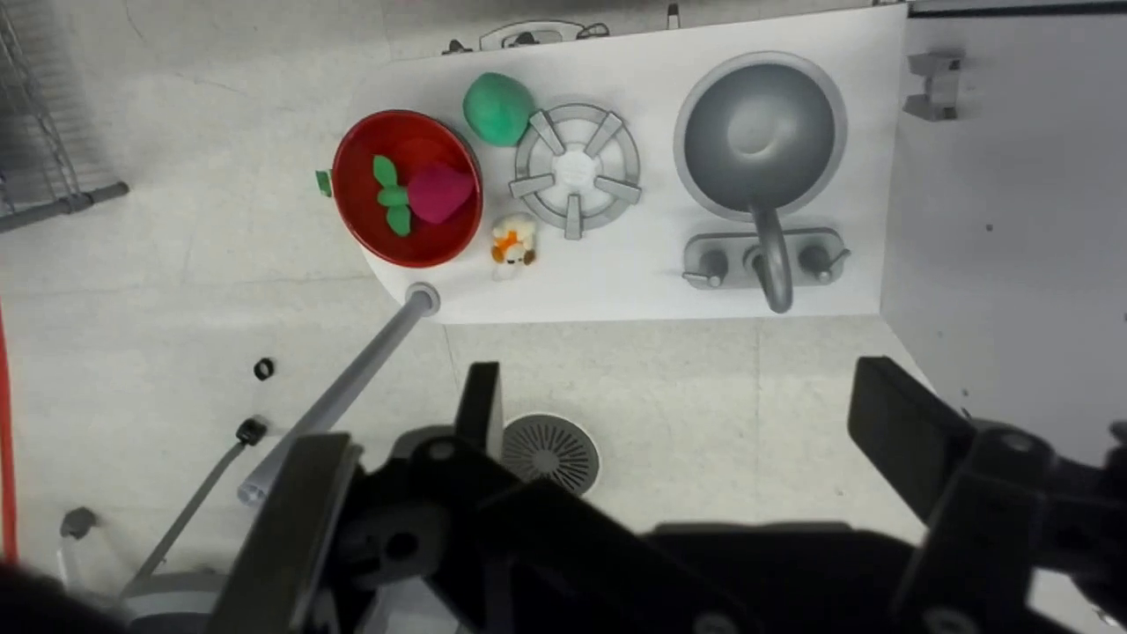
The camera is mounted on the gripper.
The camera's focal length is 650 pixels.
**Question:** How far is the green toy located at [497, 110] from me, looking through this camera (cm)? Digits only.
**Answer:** 62

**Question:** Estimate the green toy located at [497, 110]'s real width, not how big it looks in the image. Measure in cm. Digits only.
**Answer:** 7

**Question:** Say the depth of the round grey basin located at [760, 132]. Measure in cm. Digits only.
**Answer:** 64

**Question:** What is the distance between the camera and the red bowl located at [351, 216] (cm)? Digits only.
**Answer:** 68

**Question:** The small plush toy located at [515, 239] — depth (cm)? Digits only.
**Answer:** 70

